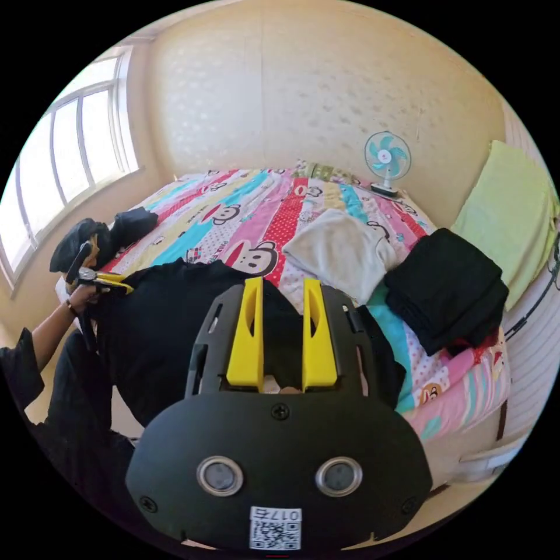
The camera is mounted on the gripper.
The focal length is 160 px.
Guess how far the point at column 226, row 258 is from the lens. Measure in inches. 18.8in
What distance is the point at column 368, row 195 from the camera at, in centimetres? 92.8cm
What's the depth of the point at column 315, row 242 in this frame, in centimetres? 43.2cm
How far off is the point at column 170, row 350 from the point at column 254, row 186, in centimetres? 103.9cm
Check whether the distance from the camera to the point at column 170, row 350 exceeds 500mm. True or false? false
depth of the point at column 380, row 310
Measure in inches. 13.9in
